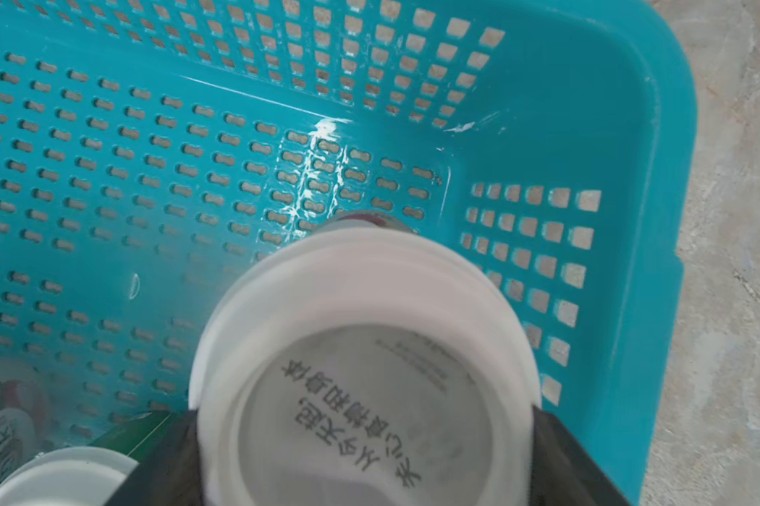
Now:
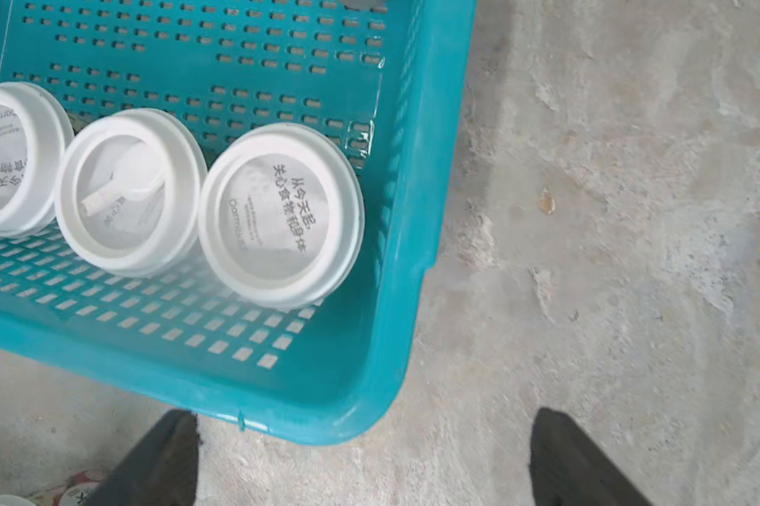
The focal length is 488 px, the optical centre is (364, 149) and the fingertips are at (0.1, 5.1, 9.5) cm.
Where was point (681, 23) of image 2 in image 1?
[720, 325]
